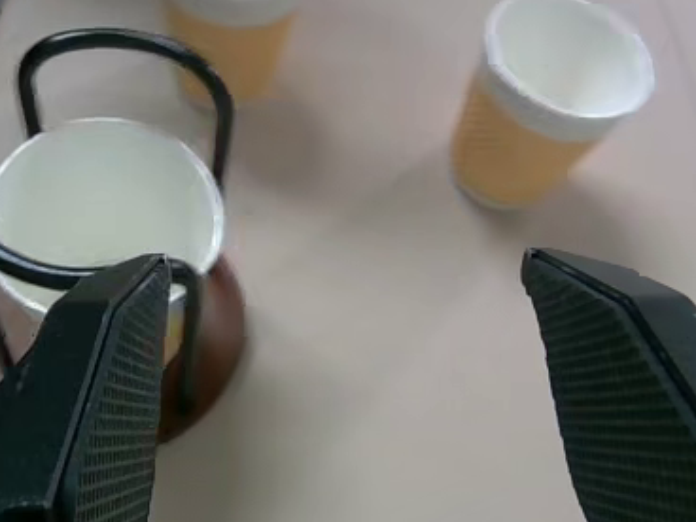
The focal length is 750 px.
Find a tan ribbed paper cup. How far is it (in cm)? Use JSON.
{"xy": [568, 70], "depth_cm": 35.3}
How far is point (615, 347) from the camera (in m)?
0.078
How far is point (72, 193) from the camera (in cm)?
24.2
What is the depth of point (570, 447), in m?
0.090
